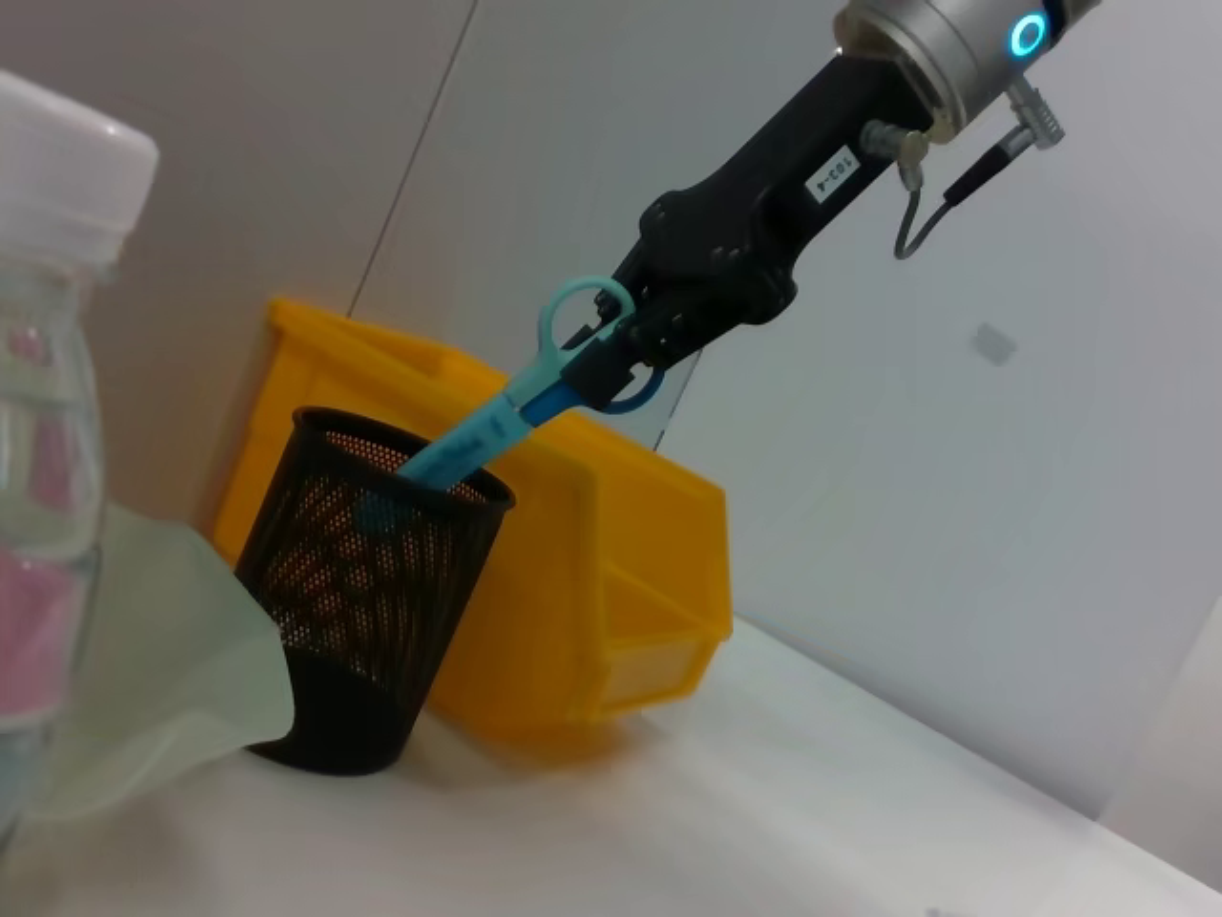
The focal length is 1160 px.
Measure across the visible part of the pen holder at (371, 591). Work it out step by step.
Actual span ≈ 13.1 cm
Edge pixels: (287, 764), (413, 434)
Span in pixels = √((413 - 287)² + (764 - 434)²) = 353 px
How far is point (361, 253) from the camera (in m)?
0.556
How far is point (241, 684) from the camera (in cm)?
31.5
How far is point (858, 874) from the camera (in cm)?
51.3
